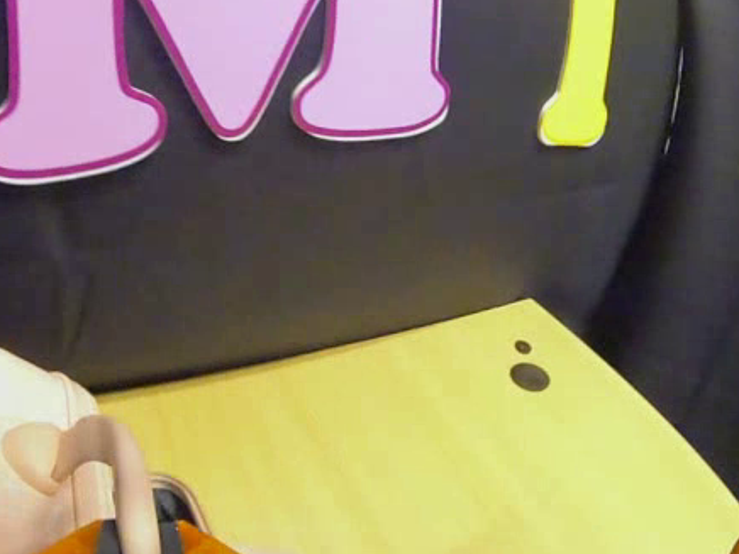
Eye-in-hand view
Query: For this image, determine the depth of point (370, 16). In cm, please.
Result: approx. 36.1 cm
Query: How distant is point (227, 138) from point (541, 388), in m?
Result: approx. 0.549 m
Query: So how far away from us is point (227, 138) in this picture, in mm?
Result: approx. 358 mm
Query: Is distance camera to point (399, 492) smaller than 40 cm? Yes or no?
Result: no
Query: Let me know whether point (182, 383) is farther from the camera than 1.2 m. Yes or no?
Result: no
